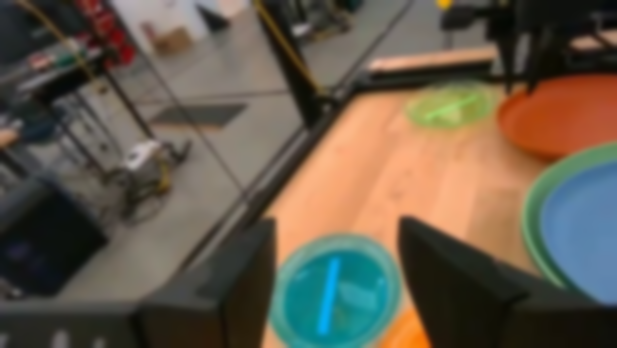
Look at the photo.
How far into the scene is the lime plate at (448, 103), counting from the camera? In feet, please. around 2 feet
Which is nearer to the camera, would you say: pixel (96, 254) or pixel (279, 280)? pixel (279, 280)
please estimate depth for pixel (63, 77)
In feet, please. around 7 feet
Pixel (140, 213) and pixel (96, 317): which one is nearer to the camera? pixel (96, 317)
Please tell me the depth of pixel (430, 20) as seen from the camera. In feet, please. around 11 feet
